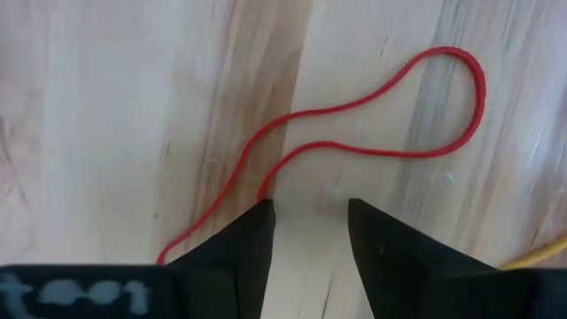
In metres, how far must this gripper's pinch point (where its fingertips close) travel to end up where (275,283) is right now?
0.033

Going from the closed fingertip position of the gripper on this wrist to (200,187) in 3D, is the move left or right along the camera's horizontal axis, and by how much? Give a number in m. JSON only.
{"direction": "left", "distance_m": 0.042}

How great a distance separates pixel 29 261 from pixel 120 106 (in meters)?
0.074

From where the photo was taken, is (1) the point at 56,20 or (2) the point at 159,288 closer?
(2) the point at 159,288

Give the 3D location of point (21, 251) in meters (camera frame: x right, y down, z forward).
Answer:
(-0.104, 0.035, 0.113)

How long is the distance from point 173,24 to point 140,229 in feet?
0.251

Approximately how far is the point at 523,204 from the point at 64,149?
0.571 feet

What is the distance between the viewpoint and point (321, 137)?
10.4 centimetres

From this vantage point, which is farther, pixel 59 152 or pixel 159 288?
pixel 59 152

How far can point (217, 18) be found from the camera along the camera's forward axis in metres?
0.097

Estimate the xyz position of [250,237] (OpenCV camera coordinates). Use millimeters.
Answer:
(-9, 19, 74)

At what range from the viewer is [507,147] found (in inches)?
4.11

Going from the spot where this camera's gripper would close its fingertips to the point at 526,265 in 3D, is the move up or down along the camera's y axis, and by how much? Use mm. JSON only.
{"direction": "down", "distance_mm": 22}

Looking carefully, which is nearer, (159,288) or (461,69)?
(159,288)

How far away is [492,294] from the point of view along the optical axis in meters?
0.042

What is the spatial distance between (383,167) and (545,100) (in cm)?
6.2

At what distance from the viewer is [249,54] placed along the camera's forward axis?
9.9 cm

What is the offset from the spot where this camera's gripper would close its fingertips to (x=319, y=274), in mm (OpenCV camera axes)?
(3, 25, 4)

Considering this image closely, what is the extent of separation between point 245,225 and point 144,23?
7.7cm

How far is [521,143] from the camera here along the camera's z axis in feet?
0.342

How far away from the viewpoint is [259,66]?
0.328 ft

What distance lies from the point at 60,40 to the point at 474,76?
0.145 m

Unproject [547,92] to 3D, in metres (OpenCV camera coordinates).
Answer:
(0.093, -0.025, 0.101)

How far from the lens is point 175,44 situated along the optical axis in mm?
99

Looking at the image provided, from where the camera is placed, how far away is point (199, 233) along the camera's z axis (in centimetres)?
11.1
